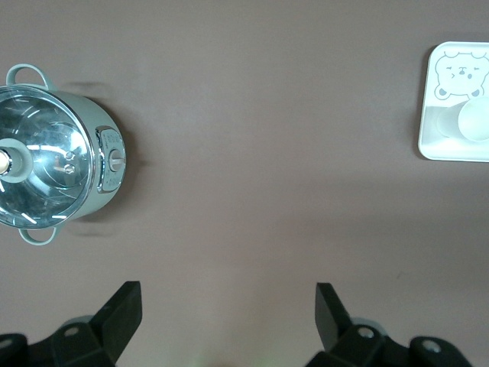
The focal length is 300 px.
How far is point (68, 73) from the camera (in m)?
0.598
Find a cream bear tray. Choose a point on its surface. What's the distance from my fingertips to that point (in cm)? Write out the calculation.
Where the fingertips would meet: pixel (228, 298), depth ≈ 16.4 cm
Cream bear tray: pixel (454, 133), depth ≈ 53.4 cm
Forward = object depth - fingertip depth = 53.4 - 16.4 = 37.0 cm
Right of the fingertips ≈ 38.7 cm
Down from the fingertips ≈ -15.9 cm
Straight-line distance = sqrt(forward^2 + right^2 + down^2) = sqrt(37.0^2 + 38.7^2 + (-15.9)^2) = 55.9 cm
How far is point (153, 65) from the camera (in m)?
0.589
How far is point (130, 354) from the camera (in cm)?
69.0
